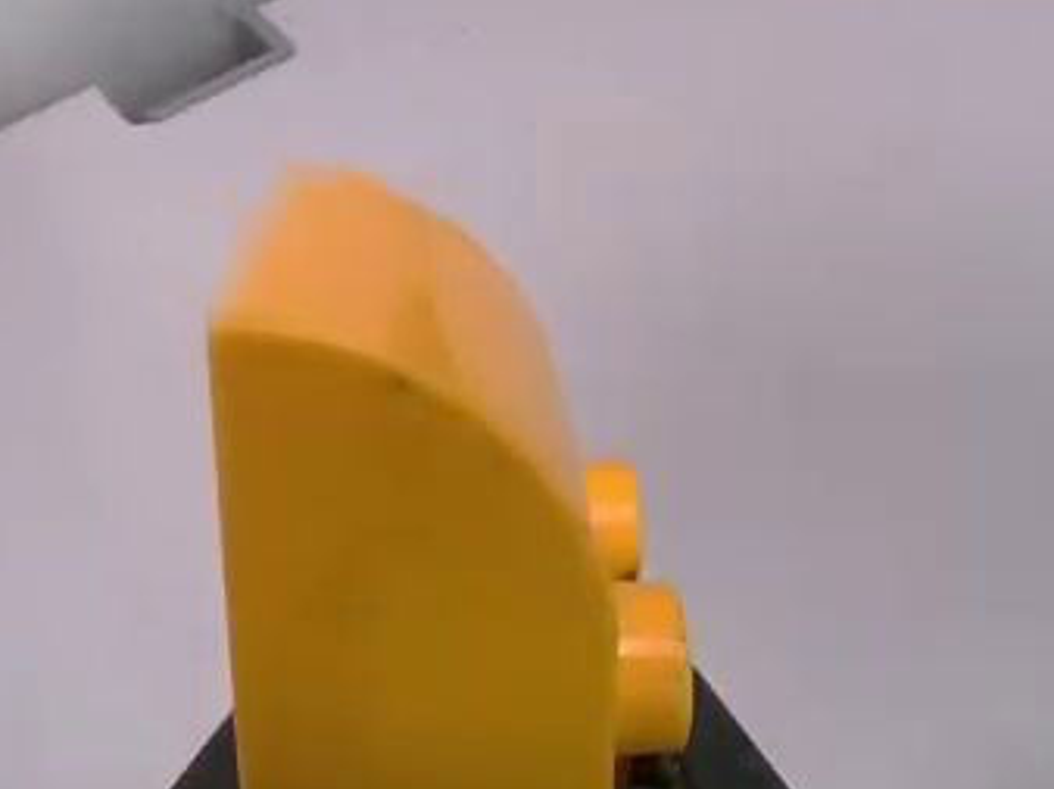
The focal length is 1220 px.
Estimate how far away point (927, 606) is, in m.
0.302
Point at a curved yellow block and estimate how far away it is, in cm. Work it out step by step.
Pixel: (419, 584)
Opposite edges: (228, 611), (610, 584)
Apparent span = sqrt((610 - 228)**2 + (611 - 584)**2) = 383 px
Physical span ~ 1.9 cm
Depth = focal length * physical span / apparent span = 1220 * 1.9 / 383 = 6.1 cm
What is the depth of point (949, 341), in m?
0.354
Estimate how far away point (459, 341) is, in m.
0.064
